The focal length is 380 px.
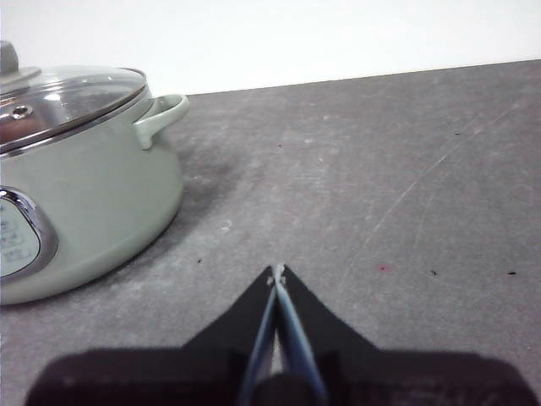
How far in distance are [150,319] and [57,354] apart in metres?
0.07

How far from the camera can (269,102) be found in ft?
2.29

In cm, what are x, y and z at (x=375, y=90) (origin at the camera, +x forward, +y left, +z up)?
(66.1, -17.0, 19.3)

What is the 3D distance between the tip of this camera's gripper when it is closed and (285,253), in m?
0.20

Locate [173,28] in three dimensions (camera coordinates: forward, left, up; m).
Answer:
(0.762, 0.206, 0.345)

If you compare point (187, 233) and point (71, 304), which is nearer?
point (71, 304)

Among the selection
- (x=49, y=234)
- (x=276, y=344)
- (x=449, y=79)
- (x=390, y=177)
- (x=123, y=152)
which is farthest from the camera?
(x=449, y=79)

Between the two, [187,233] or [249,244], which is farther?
[187,233]

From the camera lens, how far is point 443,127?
49.9cm

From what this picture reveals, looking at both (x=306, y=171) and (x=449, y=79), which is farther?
(x=449, y=79)

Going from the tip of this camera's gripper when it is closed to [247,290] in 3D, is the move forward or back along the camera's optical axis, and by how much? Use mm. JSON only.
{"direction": "back", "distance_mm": 28}

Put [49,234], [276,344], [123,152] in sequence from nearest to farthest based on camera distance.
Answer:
[276,344] < [49,234] < [123,152]

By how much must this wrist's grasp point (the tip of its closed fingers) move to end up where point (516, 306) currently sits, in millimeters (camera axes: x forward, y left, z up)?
(121, -160, -44)

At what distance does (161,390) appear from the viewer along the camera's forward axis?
52 millimetres

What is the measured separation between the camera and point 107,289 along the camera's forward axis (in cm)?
33.1

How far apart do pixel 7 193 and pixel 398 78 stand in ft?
2.08

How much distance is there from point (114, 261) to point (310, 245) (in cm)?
16.9

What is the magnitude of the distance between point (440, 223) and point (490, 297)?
86 millimetres

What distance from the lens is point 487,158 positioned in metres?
0.42

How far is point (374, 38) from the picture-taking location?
0.70m

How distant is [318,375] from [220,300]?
23.9 centimetres

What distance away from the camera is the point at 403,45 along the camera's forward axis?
0.70 meters

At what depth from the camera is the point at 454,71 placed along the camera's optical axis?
0.68 metres

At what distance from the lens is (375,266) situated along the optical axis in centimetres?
30.5

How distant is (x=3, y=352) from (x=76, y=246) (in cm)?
9.5

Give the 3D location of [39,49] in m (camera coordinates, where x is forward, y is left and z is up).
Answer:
(0.840, 0.523, 0.335)

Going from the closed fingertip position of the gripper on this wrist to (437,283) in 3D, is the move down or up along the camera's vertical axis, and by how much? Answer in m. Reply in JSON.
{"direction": "down", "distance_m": 0.034}
